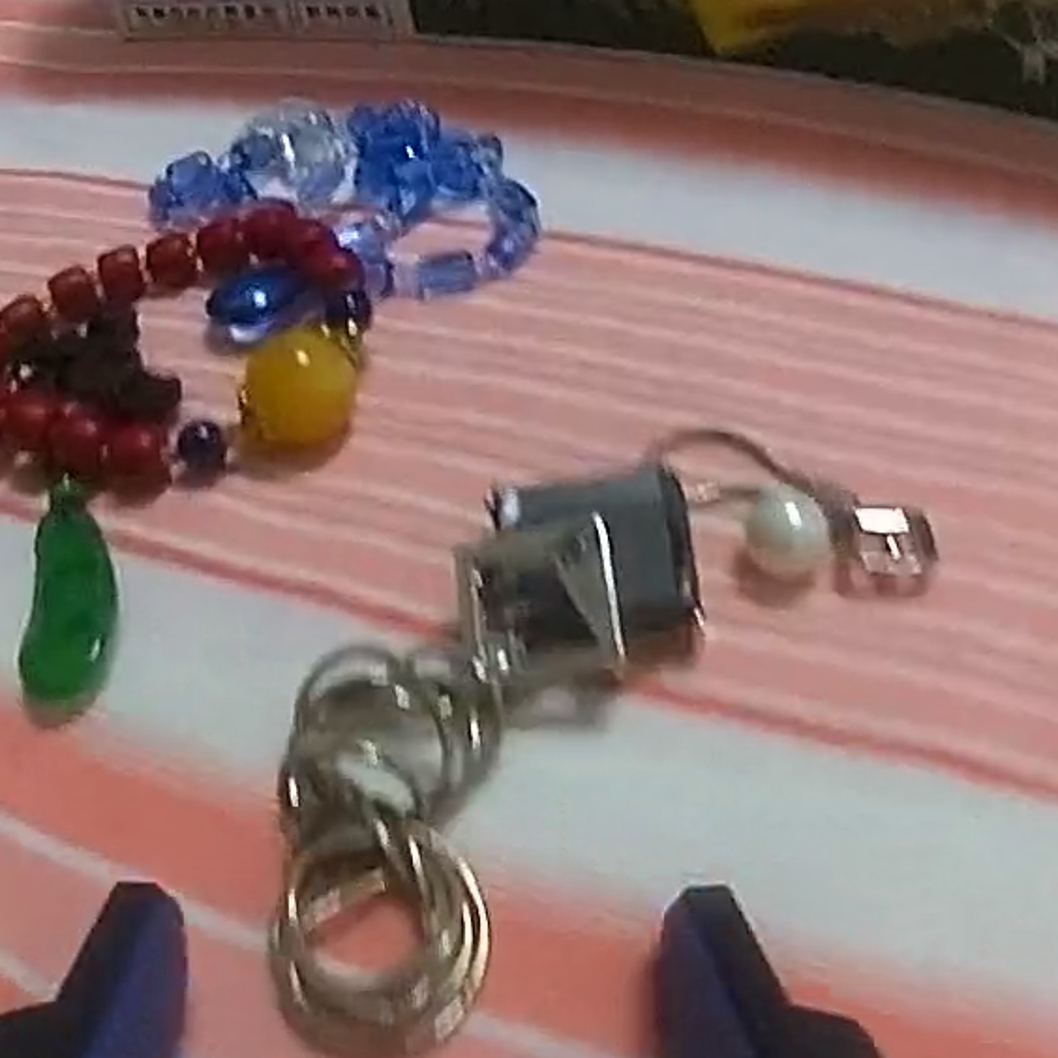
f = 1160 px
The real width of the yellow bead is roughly 2 cm.
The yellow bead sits 17 cm from the camera.
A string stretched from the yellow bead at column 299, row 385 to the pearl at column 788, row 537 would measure 7 cm.
